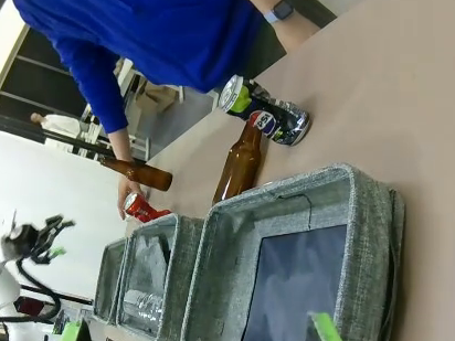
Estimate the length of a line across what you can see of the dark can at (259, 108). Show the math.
Real size ≈ 13.1 cm
Edges: (225, 88), (304, 134)
Size in pixels = √((304 - 225)² + (134 - 88)²) = 91 px
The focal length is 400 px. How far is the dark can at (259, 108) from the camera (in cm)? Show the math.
Distance = focal length × real size / size in pixels = 400 × 13.1 / 91 = 57.6 cm
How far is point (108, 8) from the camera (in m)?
0.710
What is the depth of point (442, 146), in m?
0.335
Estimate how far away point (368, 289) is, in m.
0.318
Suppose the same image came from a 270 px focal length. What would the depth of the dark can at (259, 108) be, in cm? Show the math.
Distance = focal length × real size / size in pixels = 270 × 13.1 / 91 = 38.9 cm
